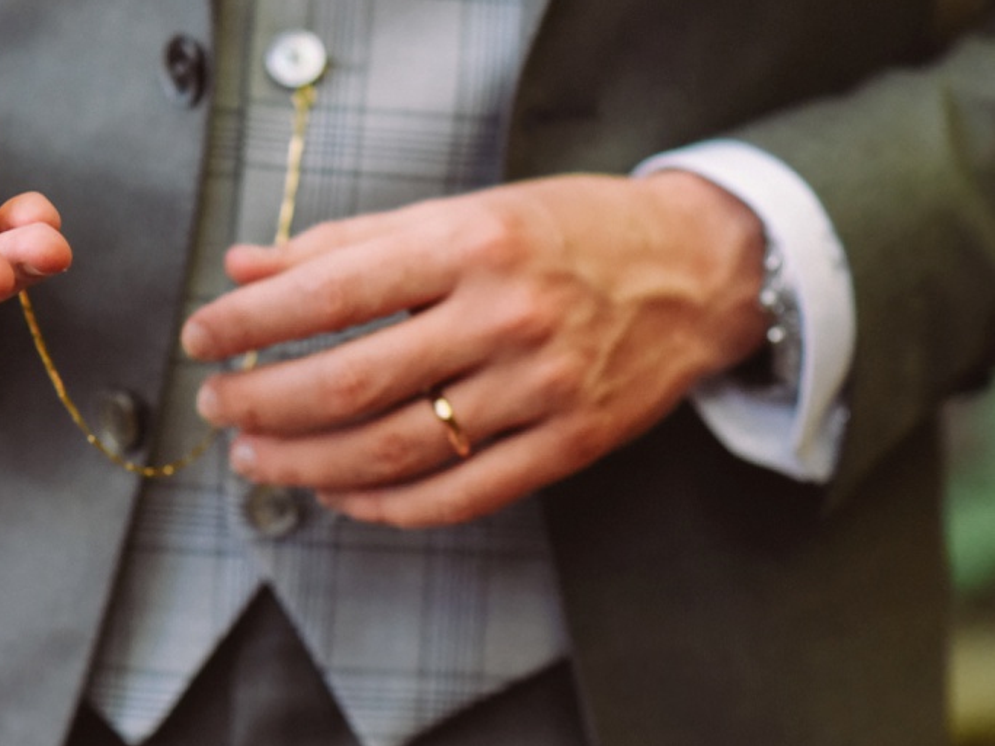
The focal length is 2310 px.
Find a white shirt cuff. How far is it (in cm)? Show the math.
Location: (815, 295)
Endpoints: (754, 146), (806, 479)
Apparent size = sqrt((806 - 754)**2 + (479 - 146)**2) = 337 px
Physical size ~ 9.8 cm
Distance = focal length * physical size / apparent size = 2310 * 9.8 / 337 = 67.2 cm
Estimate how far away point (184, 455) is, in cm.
69.6
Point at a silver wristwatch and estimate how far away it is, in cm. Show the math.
Location: (780, 327)
Endpoints: (773, 243), (786, 397)
Apparent size = sqrt((786 - 773)**2 + (397 - 243)**2) = 155 px
Physical size ~ 4.6 cm
Distance = focal length * physical size / apparent size = 2310 * 4.6 / 155 = 68.6 cm
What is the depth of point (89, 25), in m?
0.692
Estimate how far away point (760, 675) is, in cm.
70.6
